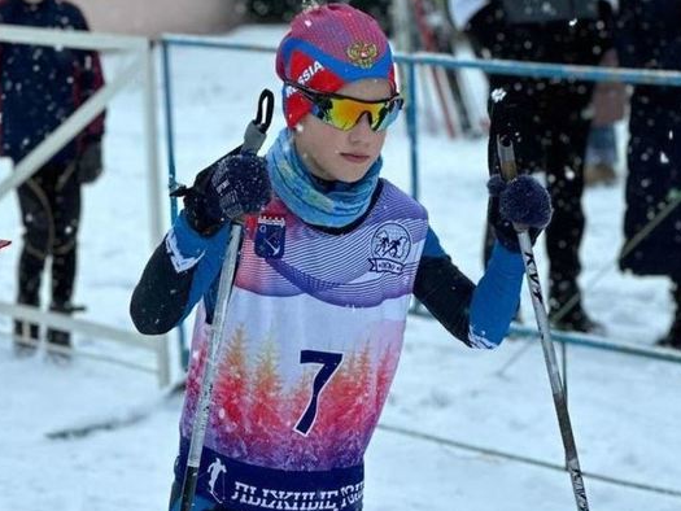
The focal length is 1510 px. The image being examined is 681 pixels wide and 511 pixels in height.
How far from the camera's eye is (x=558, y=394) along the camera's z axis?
309cm

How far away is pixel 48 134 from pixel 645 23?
94.1 inches

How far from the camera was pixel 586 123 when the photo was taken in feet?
20.3

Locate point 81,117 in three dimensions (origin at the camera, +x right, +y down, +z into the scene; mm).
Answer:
(-992, -528, 5745)

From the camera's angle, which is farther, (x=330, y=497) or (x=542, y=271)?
(x=542, y=271)

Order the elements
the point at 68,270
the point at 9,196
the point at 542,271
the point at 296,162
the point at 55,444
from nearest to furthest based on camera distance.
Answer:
1. the point at 296,162
2. the point at 55,444
3. the point at 68,270
4. the point at 542,271
5. the point at 9,196

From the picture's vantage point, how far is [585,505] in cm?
310

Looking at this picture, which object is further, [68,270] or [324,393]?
[68,270]

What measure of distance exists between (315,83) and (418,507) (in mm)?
2261

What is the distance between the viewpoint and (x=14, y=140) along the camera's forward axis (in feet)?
19.9

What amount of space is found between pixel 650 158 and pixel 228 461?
11.1ft

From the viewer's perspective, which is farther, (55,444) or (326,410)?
(55,444)

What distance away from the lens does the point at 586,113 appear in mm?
6153

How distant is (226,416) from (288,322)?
0.23 m

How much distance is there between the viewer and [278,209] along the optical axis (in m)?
2.79

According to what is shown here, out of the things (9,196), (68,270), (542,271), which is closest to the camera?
(68,270)

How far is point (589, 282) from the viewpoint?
7.05 metres

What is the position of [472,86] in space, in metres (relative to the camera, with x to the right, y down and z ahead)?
(1.06, -1.36, 12.13)

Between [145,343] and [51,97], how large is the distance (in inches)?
42.0

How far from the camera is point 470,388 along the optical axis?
577 cm

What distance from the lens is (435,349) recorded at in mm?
6252

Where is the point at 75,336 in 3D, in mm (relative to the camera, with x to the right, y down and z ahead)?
(-1160, 356, 6602)

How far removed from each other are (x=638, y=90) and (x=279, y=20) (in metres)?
10.2
